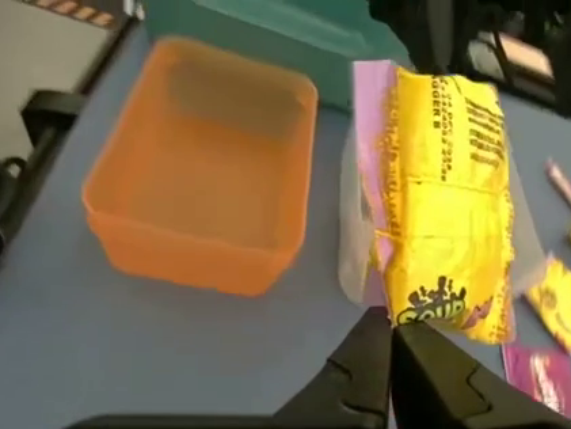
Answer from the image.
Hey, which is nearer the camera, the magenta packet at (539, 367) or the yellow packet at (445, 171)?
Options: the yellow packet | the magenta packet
the yellow packet
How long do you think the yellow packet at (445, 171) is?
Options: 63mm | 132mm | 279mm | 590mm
63mm
